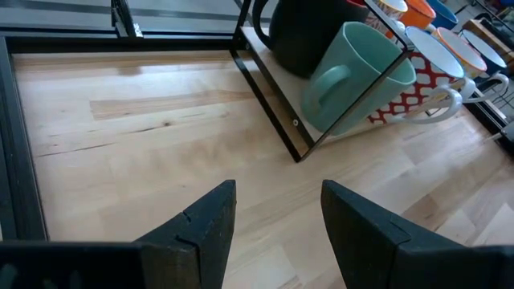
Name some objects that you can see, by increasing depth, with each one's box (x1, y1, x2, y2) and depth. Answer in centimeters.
- red patterned mug: [368, 26, 475, 124]; 26.8 cm
- light green mug: [301, 22, 416, 135]; 28.0 cm
- black mug: [252, 0, 369, 78]; 29.3 cm

